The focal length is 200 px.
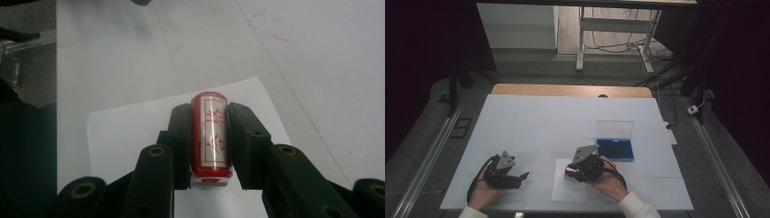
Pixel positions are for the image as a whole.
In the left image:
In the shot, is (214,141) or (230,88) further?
(230,88)

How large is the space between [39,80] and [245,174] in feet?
3.894

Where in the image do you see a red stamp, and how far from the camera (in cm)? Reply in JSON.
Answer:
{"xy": [211, 136], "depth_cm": 9.2}

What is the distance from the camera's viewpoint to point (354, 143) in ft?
0.495

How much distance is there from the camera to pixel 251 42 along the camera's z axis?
198 mm

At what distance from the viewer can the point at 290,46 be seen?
194mm

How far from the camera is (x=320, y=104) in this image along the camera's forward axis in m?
0.165

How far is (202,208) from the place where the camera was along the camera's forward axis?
13.1 centimetres

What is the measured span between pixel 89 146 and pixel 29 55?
1210 mm

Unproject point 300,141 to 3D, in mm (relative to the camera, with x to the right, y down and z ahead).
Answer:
(84, 25, 152)

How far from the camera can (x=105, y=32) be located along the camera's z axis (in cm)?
20.5

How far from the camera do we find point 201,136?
9.2 cm

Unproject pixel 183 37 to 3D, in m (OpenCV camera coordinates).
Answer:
(-0.008, -0.074, 0.202)

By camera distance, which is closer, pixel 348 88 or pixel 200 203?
pixel 200 203

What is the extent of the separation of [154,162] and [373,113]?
0.190 meters

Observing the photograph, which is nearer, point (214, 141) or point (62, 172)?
point (214, 141)

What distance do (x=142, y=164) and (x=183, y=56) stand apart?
144 mm

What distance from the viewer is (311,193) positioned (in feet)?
0.166
